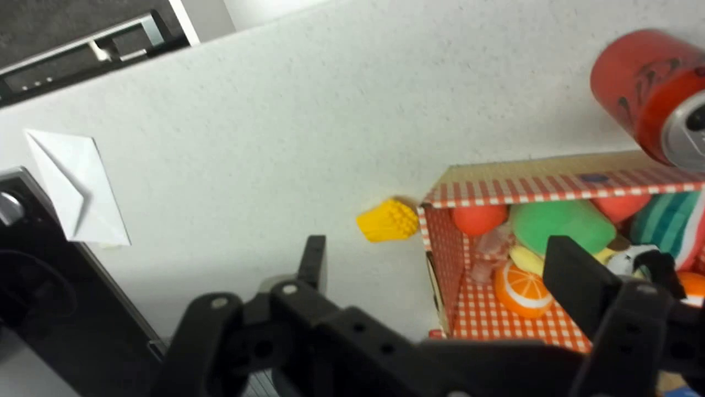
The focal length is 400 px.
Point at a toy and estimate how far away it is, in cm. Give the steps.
Pixel: (388, 222)
Opposite edges: (379, 205), (397, 239)
Span in the image = sqrt((397 - 379)^2 + (239 - 205)^2) = 38 px
True span ≈ 4.2 cm
Depth = focal length * true span / span in the image = 400 * 4.2 / 38 = 44.2 cm
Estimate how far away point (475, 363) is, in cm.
9.0
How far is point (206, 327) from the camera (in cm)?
9.8
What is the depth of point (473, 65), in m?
0.36
